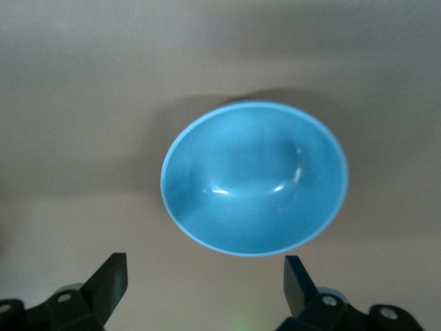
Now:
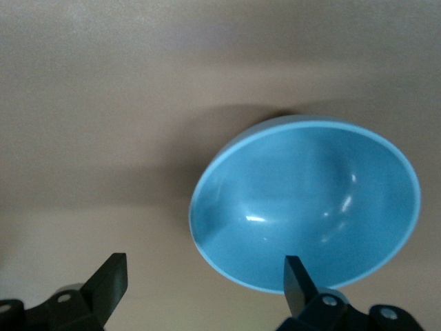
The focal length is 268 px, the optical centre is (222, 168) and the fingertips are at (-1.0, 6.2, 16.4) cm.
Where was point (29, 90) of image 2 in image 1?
[27, 89]
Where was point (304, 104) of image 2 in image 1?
[256, 92]
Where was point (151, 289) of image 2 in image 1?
[146, 270]
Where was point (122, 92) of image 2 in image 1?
[104, 88]
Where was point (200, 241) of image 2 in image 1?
[178, 216]
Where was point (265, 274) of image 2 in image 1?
[236, 241]
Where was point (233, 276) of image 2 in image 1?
[210, 244]
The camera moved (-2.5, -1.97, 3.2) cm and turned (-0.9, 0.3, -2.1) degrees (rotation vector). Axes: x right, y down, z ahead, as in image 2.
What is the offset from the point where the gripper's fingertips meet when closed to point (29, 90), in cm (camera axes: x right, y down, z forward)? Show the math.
Match in image 1: (27, 89)
Lens distortion: small
With the camera's turn undone = (27, 89) rotated by (0.9, -0.3, 2.1) degrees = (27, 77)
Shift in y = 77 - 90 = -13 px
Pixels from centre = 77 - 168 = -91 px
Depth = (focal length * move down - pixels from centre * move ahead) / shift = (268 * (-1.97) - (-91) * 3.2) / (-13) = (-527.96 - (-291.2)) / (-13) = -236.76 / (-13) = 18.2 cm
Right of the camera: about -13.3 cm
Down from the camera: about -5.3 cm
From the fingertips = (right, down, depth) - fingertips = (-13.3, -5.3, 18.2) - (-1.0, 6.2, 16.4) = (-12.3, -11.5, 1.8) cm
Would closing now pinch that exact spot? no
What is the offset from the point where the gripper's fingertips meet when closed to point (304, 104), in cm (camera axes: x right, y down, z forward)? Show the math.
Match in image 1: (256, 92)
Lens distortion: small
With the camera's turn undone = (256, 92) rotated by (0.9, -0.3, 2.1) degrees = (258, 89)
Shift in x = 258 - 304 = -46 px
Pixels from centre = 258 - 222 = 36 px
Depth = (focal length * move right - pixels from centre * move ahead) / shift = (268 * (-2.5) - 36 * 3.2) / (-46) = (-670 - 115.2) / (-46) = -785.2 / (-46) = 17.1 cm
Right of the camera = (x - centre x) * depth / focal length = (304 - 222) * 17.1 / 268 = 5.2 cm
Down from the camera = (y - centre y) * depth / focal length = (104 - 168) * 17.1 / 268 = -4.1 cm
From the fingertips = (right, down, depth) - fingertips = (5.2, -4.1, 17.1) - (-1.0, 6.2, 16.4) = (6.2, -10.3, 0.7) cm
Would closing now pinch that exact spot? no
